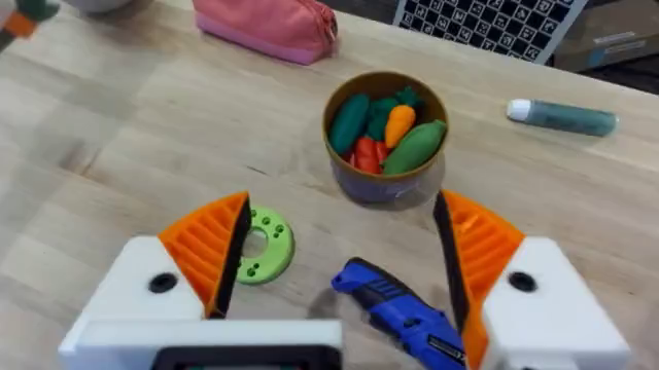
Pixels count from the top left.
### If I'm looking through this camera, how far away is the spot at pixel [522, 63]? Give it in centimeters. Reply in plain English.
57.6 cm, roughly.

### Estimate, in the real 3D scene, the distance from the spot at pixel [374, 206] to the spot at pixel [167, 85]. Give it in centimeters. Reply in plain English.
I'd say 35.9 cm.

### farther from camera: the spot at pixel [195, 78] or the spot at pixel [374, 206]? Reply in plain English.
The spot at pixel [195, 78] is more distant.

### Does the spot at pixel [619, 163] fall at a range of less than 23 cm from the camera?
Nope.

### Which of the spot at pixel [167, 85] and the spot at pixel [424, 303] is at the front, depth-wise? Reply in plain English.
The spot at pixel [424, 303], by the look of it.

### What's the distance between the spot at pixel [530, 148] and the spot at pixel [522, 63]? Give it in centimeters. Reply in plain English.
They're about 15.4 cm apart.

